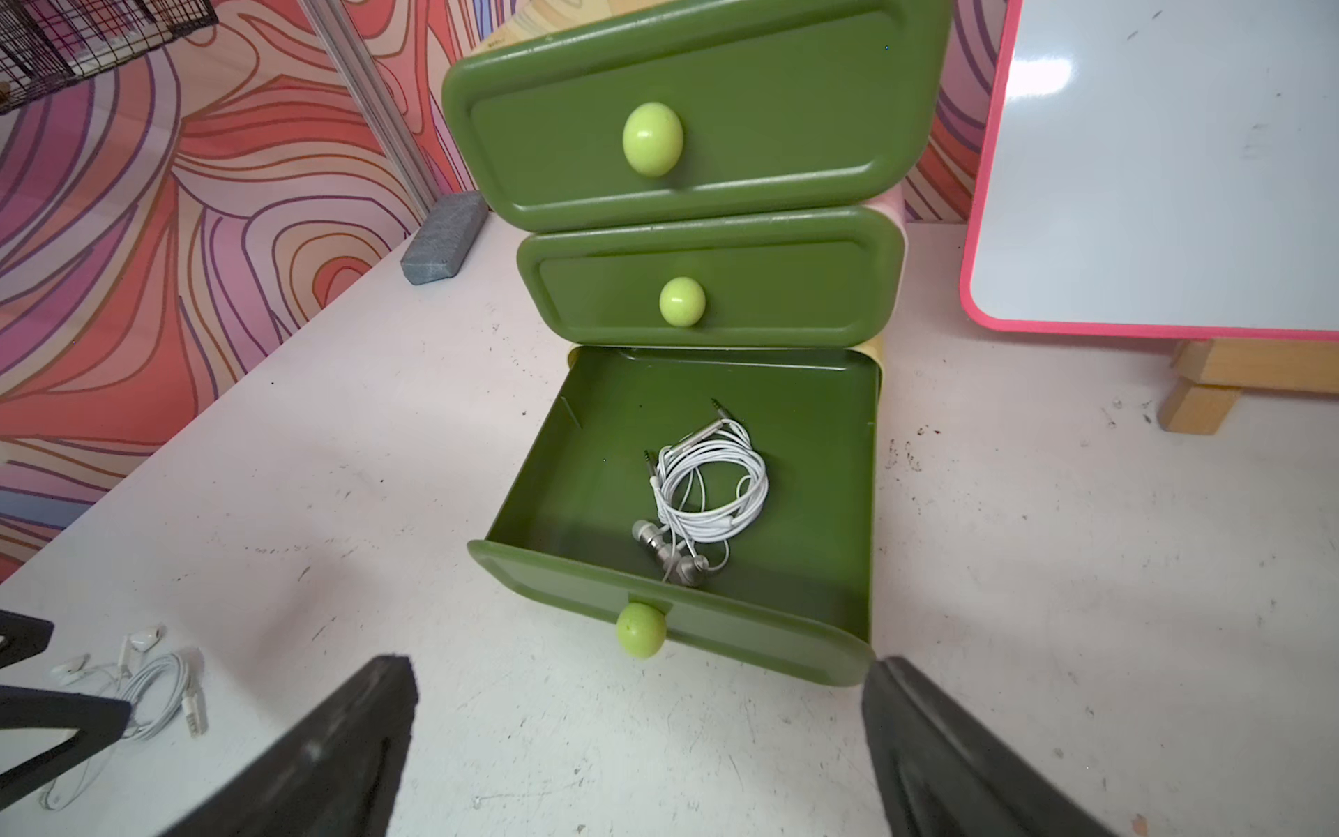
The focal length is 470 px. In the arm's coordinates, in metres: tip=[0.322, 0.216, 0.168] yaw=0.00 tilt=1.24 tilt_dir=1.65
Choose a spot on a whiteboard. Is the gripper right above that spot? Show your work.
Whiteboard: at (1159, 166)
Where the gripper would land: (726, 801)
Gap right in the image ≈ 0.237 m
Gap up in the image ≈ 0.203 m
Image right, in the arm's axes = (cos(yaw), sin(yaw)) = (cos(0.00), sin(0.00)) = (1.000, 0.000)
Image up, in the arm's axes = (-sin(yaw), cos(yaw)) = (0.000, 1.000)
Move = gap right · image right + gap up · image up = 0.237 · (1.000, 0.000) + 0.203 · (0.000, 1.000) = (0.237, 0.203) m
Target = tip + move = (0.322, 0.216) + (0.237, 0.203) = (0.559, 0.419) m
Length of the move = √(0.237² + 0.203²) = 0.312 m
Lined up (within 0.02 m)? 0.312 ≥ 0.02, so no
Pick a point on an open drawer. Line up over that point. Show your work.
Open drawer: at (816, 538)
Where the gripper would land: (726, 801)
Gap right in the image ≈ 0.064 m
Gap up in the image ≈ 0.110 m
Image right, in the arm's axes = (cos(yaw), sin(yaw)) = (cos(0.00), sin(0.00)) = (1.000, 0.000)
Image up, in the arm's axes = (-sin(yaw), cos(yaw)) = (0.000, 1.000)
Move = gap right · image right + gap up · image up = 0.064 · (1.000, 0.000) + 0.110 · (0.000, 1.000) = (0.064, 0.110) m
Target = tip + move = (0.322, 0.216) + (0.064, 0.110) = (0.386, 0.326) m
Length of the move = √(0.064² + 0.110²) = 0.127 m
Lined up already (within 0.02 m)? 0.127 ≥ 0.02, so no
